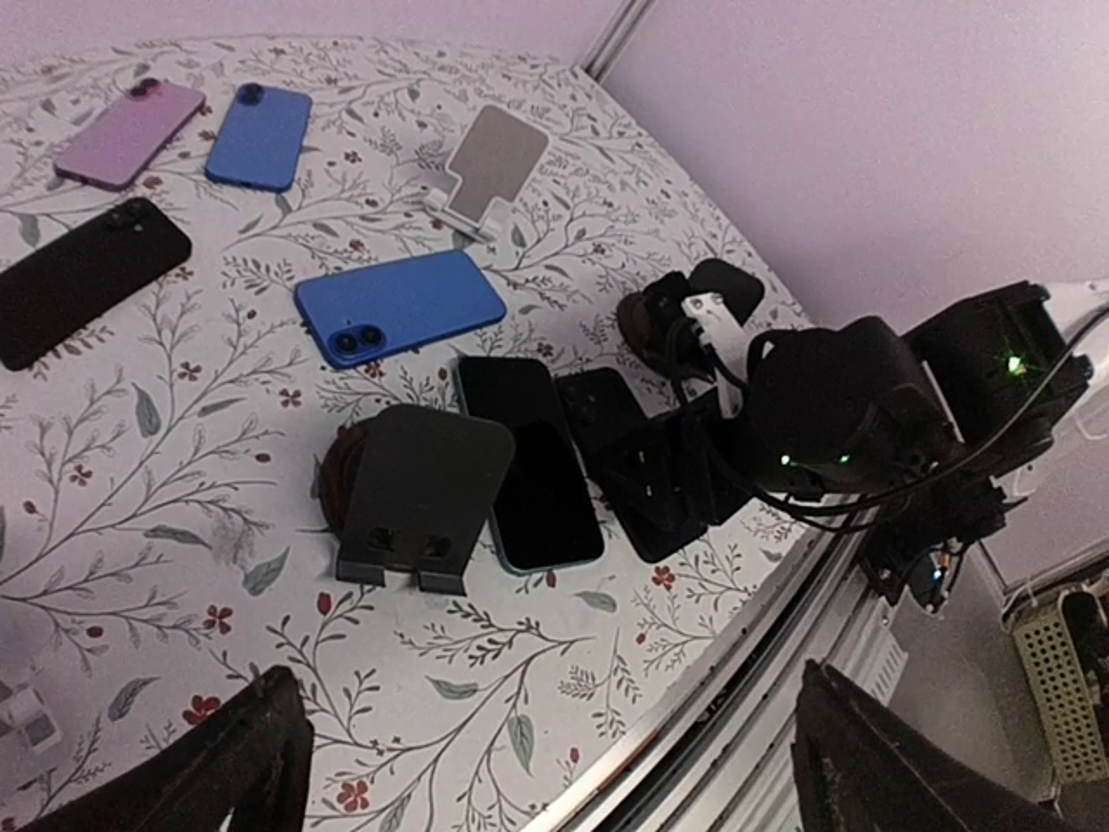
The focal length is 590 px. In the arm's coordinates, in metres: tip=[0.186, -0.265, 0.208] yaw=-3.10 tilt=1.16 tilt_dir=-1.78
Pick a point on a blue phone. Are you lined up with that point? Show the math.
Blue phone: at (371, 312)
Spot straight below the gripper: (340, 744)
Error right in the picture ≈ -0.028 m, after correcting for the viewing angle (in raw pixels, the point is right of the landing spot)
Error up in the picture ≈ 0.256 m
Picture right, in the arm's axes = (cos(yaw), sin(yaw)) = (cos(-3.10), sin(-3.10)) = (-0.999, -0.042)
Picture up, in the arm's axes = (-sin(yaw), cos(yaw)) = (0.042, -0.999)
Move = error right × picture right + error up × picture up = -0.028 × (-0.999, -0.042) + 0.256 × (0.042, -0.999) = (0.039, -0.255) m
Target = tip + move = (0.186, -0.265) + (0.039, -0.255) = (0.225, -0.520) m
Length of the move = √(0.039² + (-0.255)²) = 0.258 m
Lined up (within 0.02 m)? 0.258 ≥ 0.02, so no
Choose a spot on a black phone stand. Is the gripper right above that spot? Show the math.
Black phone stand: at (413, 475)
Spot straight below the gripper: (340, 744)
Error right in the picture ≈ 0.005 m
Error up in the picture ≈ 0.119 m
Picture right, in the arm's axes = (cos(yaw), sin(yaw)) = (cos(-3.10), sin(-3.10)) = (-0.999, -0.042)
Picture up, in the arm's axes = (-sin(yaw), cos(yaw)) = (0.042, -0.999)
Move = error right × picture right + error up × picture up = 0.005 × (-0.999, -0.042) + 0.119 × (0.042, -0.999) = (0.000, -0.119) m
Target = tip + move = (0.186, -0.265) + (0.000, -0.119) = (0.186, -0.384) m
Length of the move = √(0.000² + (-0.119)²) = 0.119 m
Lined up (within 0.02 m)? 0.119 ≥ 0.02, so no
